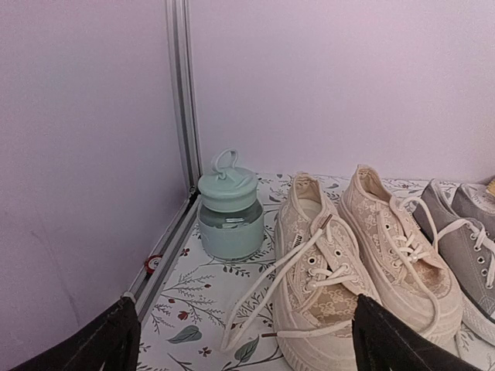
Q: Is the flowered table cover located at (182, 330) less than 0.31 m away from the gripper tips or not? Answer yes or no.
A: Yes.
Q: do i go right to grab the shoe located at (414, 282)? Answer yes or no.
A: Yes.
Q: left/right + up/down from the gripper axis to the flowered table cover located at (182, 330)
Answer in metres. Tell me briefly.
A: You'd move 0.063 m to the left and 0.145 m down.
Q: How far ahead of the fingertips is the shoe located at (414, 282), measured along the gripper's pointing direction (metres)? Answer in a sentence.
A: Counting only the direction the gripper points, the shoe located at (414, 282) is ahead of the jaw tips by 0.079 m.
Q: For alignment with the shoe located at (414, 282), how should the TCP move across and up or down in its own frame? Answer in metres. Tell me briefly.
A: Shift 0.159 m to the right and 0.085 m down.
